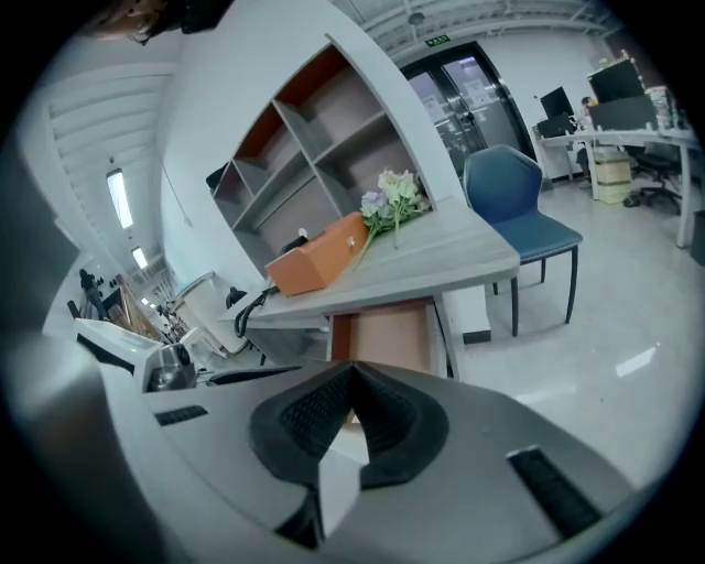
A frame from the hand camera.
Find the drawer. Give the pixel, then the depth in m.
column 389, row 337, 0.288 meters
